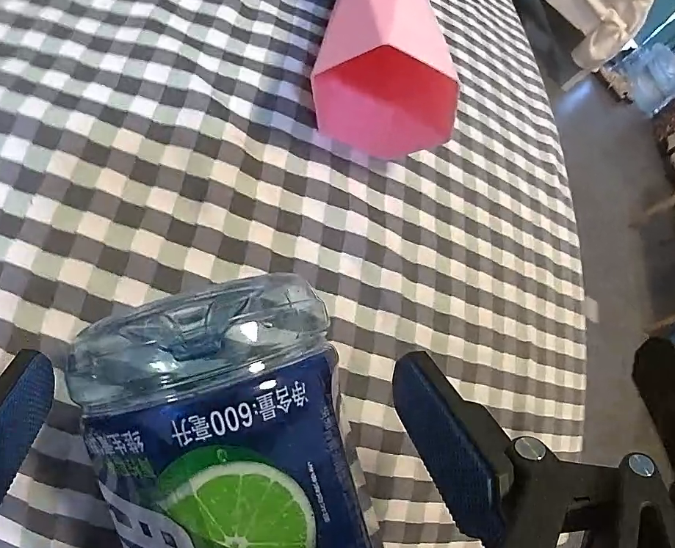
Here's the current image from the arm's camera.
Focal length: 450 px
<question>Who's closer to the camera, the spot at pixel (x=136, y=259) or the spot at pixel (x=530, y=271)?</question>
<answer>the spot at pixel (x=136, y=259)</answer>
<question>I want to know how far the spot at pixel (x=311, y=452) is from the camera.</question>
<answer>3.6 in</answer>
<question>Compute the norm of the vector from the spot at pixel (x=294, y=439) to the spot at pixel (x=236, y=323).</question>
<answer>1.1 in</answer>
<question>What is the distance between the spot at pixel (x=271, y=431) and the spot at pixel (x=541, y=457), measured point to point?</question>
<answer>2.2 in</answer>
